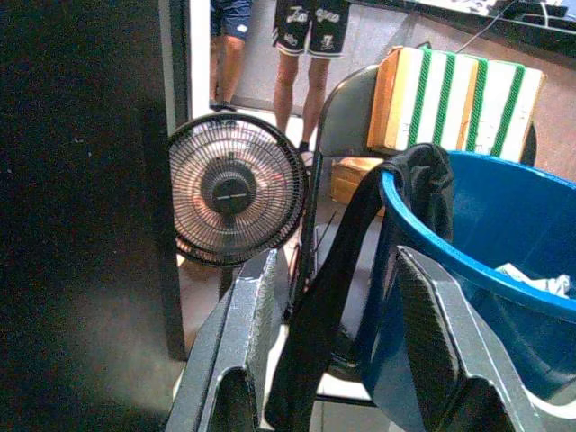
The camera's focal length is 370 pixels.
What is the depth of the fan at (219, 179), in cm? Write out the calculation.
Physical size ~ 31.0 cm
Edges: (177, 129), (277, 246)
Apparent size = sqrt((277 - 177)**2 + (246 - 129)**2) = 154 px
Distance from the camera = focal length * physical size / apparent size = 370 * 31.0 / 154 = 74.5 cm
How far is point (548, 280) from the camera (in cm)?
46.5
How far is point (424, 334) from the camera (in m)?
0.085
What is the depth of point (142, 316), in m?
0.550
